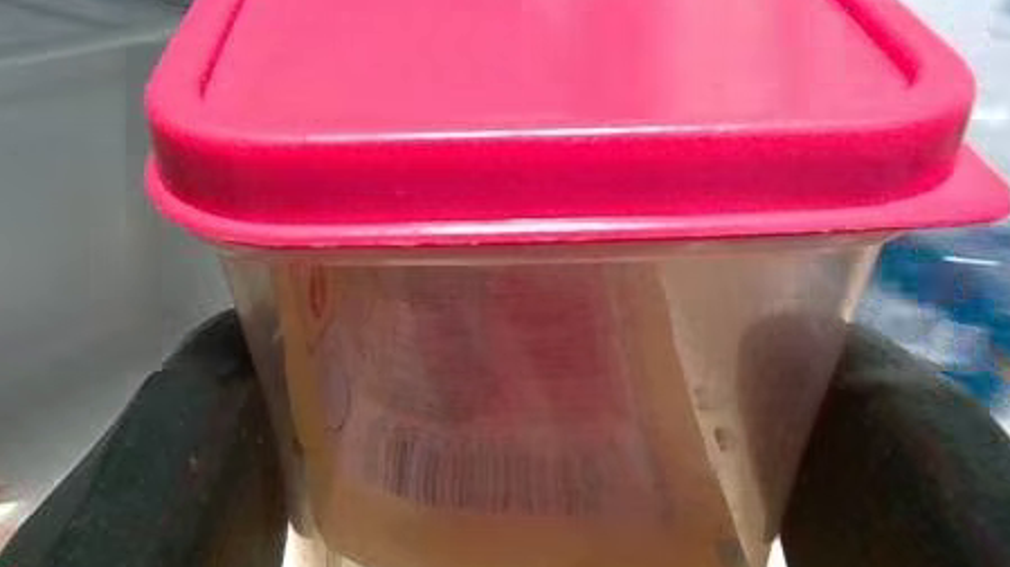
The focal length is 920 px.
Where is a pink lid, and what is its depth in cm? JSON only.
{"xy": [527, 48], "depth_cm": 7.4}
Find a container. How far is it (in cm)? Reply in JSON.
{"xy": [547, 145], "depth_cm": 6.0}
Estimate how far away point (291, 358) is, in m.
0.076
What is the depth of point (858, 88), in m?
0.065
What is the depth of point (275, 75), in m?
0.072
